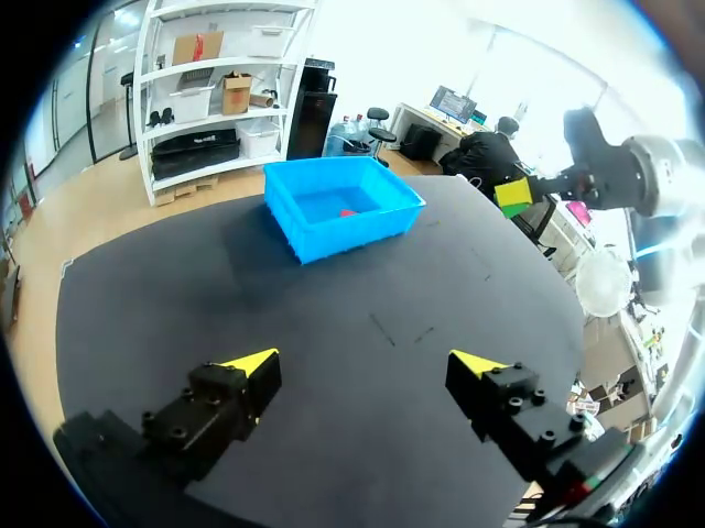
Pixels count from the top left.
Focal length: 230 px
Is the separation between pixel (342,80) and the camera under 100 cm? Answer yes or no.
No.

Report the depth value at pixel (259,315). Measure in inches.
Around 9.6 in.

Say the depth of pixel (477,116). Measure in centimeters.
It's 233.0 cm away.

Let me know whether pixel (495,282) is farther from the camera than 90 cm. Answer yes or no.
No.

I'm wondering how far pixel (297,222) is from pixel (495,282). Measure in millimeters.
Approximately 388 mm.

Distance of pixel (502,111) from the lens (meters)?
Around 2.107 m.

